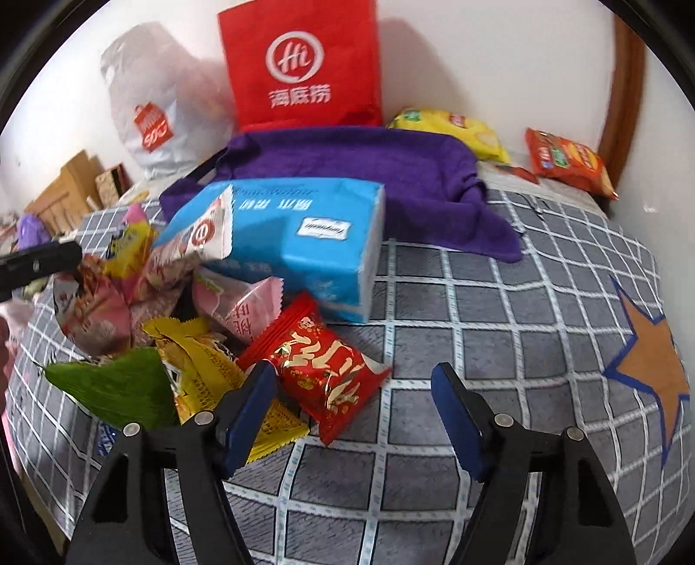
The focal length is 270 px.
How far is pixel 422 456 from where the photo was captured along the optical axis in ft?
0.378

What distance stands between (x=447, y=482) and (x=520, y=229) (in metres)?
0.225

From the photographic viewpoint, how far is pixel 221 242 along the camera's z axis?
108 mm

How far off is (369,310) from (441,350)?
0.052 metres

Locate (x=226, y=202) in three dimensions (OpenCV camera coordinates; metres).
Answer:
(-0.062, -0.046, 0.115)

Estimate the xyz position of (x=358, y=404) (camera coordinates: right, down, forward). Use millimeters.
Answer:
(2, 53, 124)

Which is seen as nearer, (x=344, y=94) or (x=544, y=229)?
(x=544, y=229)

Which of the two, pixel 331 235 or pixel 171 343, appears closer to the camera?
pixel 171 343

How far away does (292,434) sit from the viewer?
116 millimetres

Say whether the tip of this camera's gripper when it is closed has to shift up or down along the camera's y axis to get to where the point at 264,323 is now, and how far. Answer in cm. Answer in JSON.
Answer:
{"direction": "up", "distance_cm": 2.2}

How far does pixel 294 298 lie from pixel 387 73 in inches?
17.33

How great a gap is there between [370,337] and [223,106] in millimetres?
459

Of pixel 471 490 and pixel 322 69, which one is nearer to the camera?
pixel 471 490

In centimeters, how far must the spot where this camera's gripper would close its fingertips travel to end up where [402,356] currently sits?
3.7

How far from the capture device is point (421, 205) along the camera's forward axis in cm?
18.9

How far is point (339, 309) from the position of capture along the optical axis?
15.6 cm

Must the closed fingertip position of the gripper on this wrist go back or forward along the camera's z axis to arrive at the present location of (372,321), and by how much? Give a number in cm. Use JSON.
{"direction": "forward", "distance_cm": 4.0}

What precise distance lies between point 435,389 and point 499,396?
65 mm

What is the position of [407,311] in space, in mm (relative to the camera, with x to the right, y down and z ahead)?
(36, 10, 173)

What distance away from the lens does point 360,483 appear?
107mm

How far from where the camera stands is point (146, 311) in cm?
13.7

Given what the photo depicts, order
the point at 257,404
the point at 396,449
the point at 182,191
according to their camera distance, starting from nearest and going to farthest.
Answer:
the point at 257,404
the point at 396,449
the point at 182,191

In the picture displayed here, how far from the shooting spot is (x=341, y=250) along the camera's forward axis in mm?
131

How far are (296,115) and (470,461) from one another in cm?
43.4

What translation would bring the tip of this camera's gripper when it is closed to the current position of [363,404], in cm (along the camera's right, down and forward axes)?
(0.4, 2.2, 0.7)

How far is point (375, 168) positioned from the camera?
29.4cm

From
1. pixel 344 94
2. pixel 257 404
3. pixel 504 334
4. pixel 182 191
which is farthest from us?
pixel 344 94
